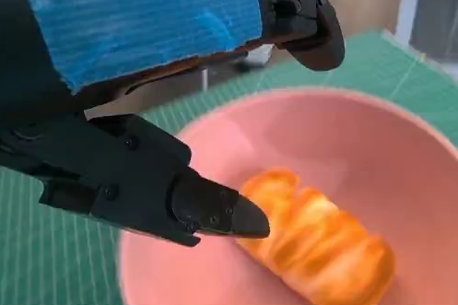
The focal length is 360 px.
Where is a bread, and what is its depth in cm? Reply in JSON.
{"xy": [322, 248], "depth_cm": 21.4}
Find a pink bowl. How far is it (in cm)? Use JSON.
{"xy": [438, 189], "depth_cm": 22.2}
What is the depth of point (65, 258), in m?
0.296
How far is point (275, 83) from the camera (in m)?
0.430
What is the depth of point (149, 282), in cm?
18.5
